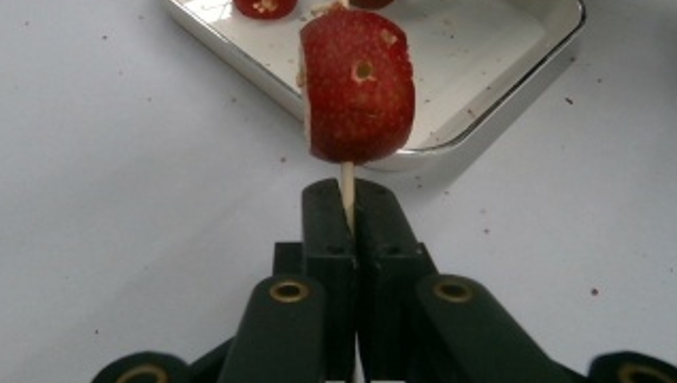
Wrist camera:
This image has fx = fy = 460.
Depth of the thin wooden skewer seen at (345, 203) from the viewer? Roughly 92 mm from the viewpoint.
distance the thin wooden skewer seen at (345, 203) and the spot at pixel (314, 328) Roughly 34 mm in a straight line.
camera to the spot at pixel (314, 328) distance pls 63 mm, roughly.
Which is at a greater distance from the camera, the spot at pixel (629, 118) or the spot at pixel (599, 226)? I'd go with the spot at pixel (629, 118).
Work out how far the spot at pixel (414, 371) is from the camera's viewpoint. It's 74 mm away.
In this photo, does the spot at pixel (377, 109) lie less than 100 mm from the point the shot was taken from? yes
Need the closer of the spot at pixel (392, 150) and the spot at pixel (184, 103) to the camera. It's the spot at pixel (392, 150).
